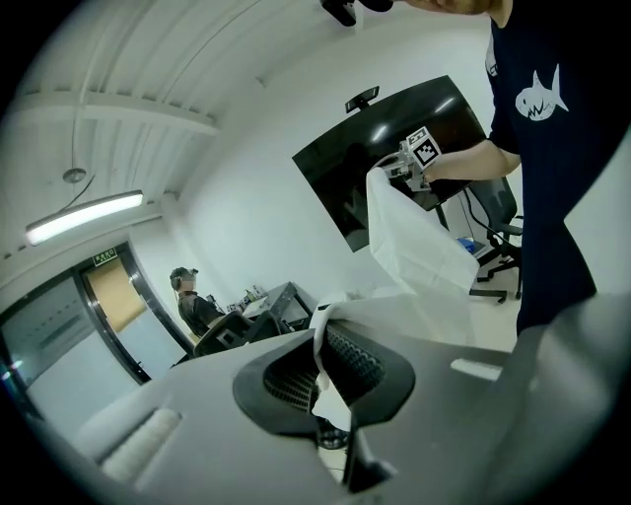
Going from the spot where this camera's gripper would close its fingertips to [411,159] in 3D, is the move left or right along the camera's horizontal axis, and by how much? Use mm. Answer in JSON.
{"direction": "right", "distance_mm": 236}

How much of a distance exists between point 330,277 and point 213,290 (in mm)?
1659

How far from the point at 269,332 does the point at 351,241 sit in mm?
709

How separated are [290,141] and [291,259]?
1.183 meters

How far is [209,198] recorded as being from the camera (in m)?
1.582

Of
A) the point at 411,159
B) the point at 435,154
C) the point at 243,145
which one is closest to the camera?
the point at 435,154

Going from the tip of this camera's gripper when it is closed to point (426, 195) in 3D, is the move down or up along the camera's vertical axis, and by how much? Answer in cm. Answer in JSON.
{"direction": "up", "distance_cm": 36.5}

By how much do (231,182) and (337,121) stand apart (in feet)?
4.128

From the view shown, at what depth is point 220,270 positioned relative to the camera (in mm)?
1941

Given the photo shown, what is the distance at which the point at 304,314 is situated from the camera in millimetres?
1768

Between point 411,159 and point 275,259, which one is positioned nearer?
point 411,159

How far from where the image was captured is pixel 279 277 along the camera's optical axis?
1720 mm

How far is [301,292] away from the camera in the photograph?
5.657 feet

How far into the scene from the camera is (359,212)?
85.2 cm

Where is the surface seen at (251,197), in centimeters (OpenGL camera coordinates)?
(-69.3, 53.8, -145.6)

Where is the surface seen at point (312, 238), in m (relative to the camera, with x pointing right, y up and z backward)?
(-0.053, 0.102, -1.457)

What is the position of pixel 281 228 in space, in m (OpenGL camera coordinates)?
(-0.369, 0.208, -1.496)

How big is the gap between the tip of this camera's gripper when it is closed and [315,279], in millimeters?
1529

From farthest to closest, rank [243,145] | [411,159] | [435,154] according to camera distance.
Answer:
[243,145], [411,159], [435,154]

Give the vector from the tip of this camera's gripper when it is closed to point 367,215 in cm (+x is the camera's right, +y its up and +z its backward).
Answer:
(28.8, 25.0, -73.9)

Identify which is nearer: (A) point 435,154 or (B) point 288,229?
(A) point 435,154

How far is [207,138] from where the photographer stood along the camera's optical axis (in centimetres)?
129.8

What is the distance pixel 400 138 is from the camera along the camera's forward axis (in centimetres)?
65.7

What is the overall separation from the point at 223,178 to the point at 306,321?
1.939 m

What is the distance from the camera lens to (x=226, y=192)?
4.933 ft

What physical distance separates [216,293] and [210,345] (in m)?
1.684
